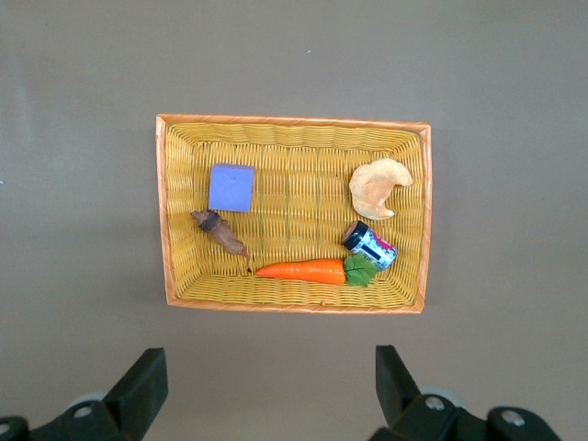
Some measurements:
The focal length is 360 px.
[request] how far till the fingertips are even with the yellow tray seen at (294, 119)
[reply] 34.5 cm.
[request] Report the horizontal and vertical correction that brings the gripper in line with the yellow tray seen at (294, 119).
[reply] Right 1.2 cm; up 16.1 cm.
